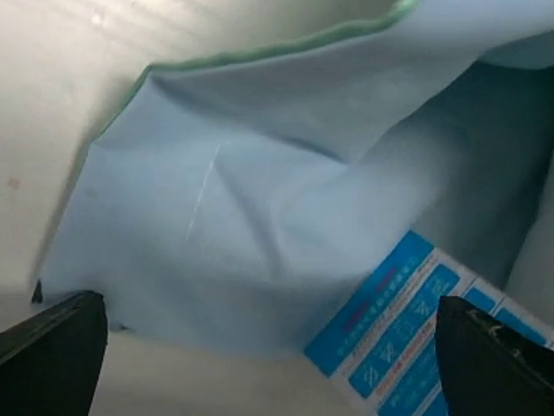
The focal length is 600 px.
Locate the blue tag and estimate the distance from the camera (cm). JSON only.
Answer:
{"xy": [399, 357], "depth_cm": 15.4}

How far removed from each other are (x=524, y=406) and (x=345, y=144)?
81mm

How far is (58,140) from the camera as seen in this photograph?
142 millimetres

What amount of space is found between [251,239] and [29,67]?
0.220 ft

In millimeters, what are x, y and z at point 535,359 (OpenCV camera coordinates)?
(43, 25, 96)

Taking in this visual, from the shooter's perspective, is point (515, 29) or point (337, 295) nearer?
point (515, 29)

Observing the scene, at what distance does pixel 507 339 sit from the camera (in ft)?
0.353

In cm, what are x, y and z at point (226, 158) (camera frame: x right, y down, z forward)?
(-1.3, -1.2, 15.4)

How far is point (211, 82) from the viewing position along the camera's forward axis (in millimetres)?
136

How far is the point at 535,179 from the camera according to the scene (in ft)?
0.621

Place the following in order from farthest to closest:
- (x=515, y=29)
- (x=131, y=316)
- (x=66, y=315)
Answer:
(x=131, y=316), (x=66, y=315), (x=515, y=29)

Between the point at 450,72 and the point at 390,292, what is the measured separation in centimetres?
6.7

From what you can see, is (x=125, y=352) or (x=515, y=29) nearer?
(x=515, y=29)

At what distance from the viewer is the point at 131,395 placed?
164mm

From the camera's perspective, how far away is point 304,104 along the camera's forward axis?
13.7cm

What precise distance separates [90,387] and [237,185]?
61mm

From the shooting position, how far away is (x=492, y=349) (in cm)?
10.4

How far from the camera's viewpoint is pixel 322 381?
0.187 metres
